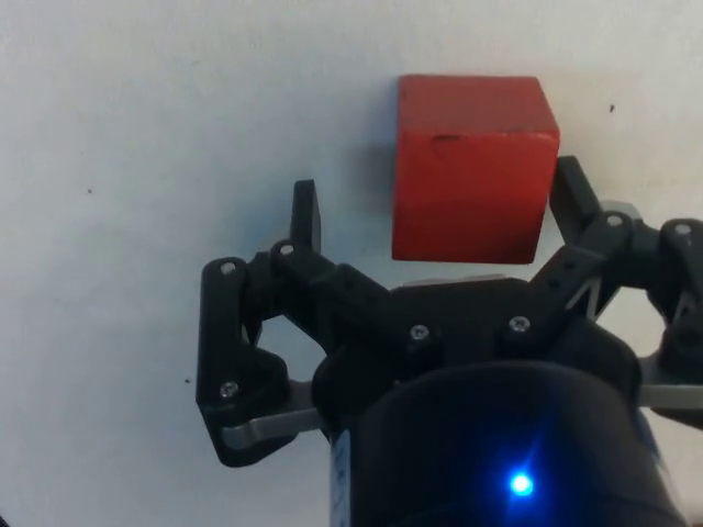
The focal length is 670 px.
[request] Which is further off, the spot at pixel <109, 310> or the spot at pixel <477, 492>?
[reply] the spot at pixel <109, 310>
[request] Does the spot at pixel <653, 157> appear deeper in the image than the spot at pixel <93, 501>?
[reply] no
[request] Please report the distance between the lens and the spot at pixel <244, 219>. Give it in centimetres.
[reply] about 28.2 centimetres
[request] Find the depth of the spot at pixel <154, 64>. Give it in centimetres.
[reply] about 24.5 centimetres
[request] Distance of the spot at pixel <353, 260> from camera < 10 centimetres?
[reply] no
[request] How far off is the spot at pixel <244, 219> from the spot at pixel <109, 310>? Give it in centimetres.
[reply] about 8.7 centimetres
